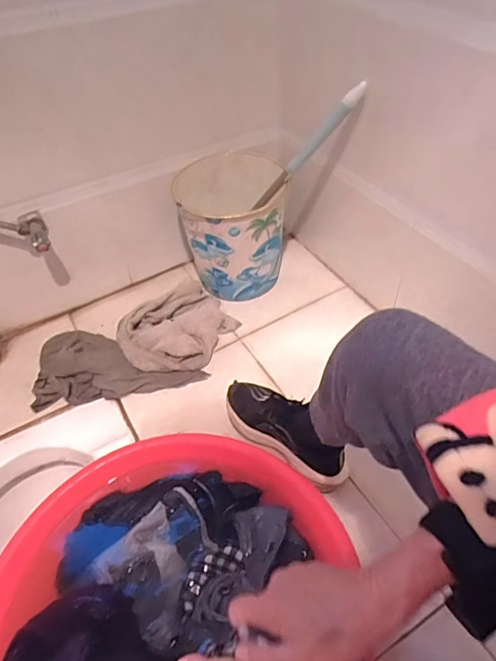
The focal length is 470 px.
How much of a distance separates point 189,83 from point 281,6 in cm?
23.5

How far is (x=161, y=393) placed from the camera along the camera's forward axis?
988mm

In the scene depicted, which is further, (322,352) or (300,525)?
(322,352)

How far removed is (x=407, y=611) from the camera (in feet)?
1.017

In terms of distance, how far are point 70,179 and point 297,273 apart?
22.38 inches

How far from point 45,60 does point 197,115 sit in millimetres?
341

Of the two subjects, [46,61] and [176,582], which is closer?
[176,582]

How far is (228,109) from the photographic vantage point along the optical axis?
3.509ft

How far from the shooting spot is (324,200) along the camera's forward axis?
1.132m

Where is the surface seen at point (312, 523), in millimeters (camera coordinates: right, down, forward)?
(89, 267, 648)

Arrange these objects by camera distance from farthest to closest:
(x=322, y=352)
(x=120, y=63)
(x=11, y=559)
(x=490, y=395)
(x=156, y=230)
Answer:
(x=156, y=230), (x=322, y=352), (x=120, y=63), (x=11, y=559), (x=490, y=395)

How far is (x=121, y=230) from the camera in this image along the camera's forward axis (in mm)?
1109

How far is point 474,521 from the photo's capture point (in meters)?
0.309

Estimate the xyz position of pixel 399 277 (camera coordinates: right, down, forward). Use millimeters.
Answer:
(314, -110, 964)

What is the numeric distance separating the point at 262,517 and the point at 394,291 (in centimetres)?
56.0

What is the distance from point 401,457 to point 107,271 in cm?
91.0

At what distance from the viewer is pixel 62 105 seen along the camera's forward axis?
2.824 ft

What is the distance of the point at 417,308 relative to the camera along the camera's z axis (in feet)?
3.148

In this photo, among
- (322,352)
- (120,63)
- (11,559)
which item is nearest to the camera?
(11,559)

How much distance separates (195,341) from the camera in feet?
3.360

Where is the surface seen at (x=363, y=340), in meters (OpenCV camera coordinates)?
(0.104, 0.009, 0.420)

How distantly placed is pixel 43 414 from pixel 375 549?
68.7 centimetres

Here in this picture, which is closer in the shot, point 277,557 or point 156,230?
point 277,557
